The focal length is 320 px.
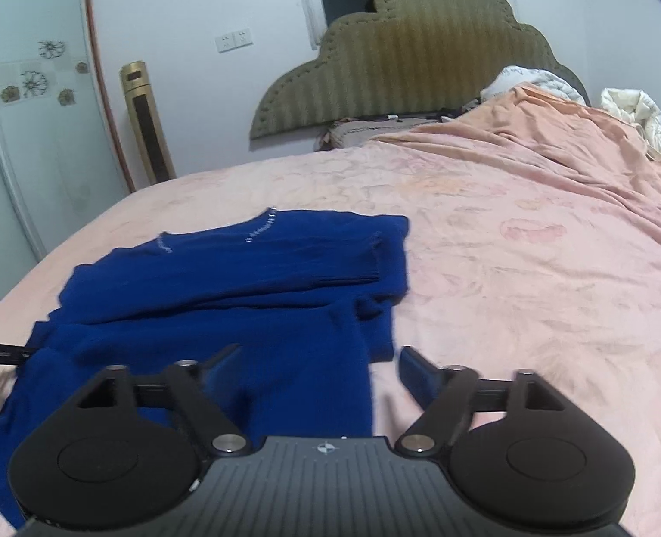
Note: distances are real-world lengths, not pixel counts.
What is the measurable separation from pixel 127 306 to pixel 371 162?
54.9 centimetres

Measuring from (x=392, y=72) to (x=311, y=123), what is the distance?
0.503 meters

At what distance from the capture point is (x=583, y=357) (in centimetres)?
17.1

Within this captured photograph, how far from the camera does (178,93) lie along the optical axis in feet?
4.478

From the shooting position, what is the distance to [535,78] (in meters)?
0.672

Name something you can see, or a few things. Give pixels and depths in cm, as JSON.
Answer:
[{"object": "green headboard", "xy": [406, 63], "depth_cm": 136.6}, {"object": "gold tower fan", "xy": [147, 123], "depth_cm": 120.2}]

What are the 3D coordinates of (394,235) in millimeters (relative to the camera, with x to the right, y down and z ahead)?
(70, -36, 347)

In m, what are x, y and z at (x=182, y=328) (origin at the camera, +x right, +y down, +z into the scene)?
(-0.123, 0.050, 0.244)

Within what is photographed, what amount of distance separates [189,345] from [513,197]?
0.449 m

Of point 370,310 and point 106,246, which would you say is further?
point 106,246

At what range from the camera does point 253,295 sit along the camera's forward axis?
29.9cm

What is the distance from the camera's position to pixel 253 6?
118.9 centimetres

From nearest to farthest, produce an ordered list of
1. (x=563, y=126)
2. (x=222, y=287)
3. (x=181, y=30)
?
(x=222, y=287), (x=563, y=126), (x=181, y=30)

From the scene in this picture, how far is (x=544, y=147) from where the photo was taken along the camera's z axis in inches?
19.81

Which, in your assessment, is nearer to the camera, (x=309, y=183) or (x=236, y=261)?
(x=236, y=261)

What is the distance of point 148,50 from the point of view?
120.6cm

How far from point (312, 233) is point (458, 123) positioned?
56.6 centimetres

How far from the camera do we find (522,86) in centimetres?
63.7
